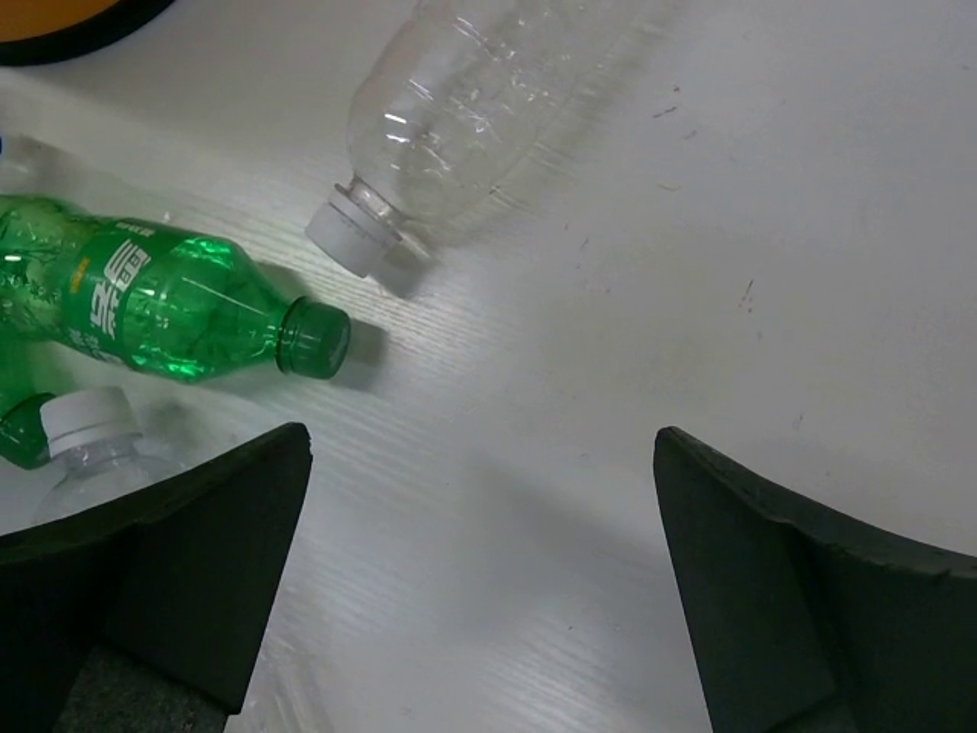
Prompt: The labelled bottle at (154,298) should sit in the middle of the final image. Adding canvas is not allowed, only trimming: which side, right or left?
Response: right

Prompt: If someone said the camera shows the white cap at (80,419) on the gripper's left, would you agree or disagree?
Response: agree

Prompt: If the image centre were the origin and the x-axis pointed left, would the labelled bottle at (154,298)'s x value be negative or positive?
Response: positive

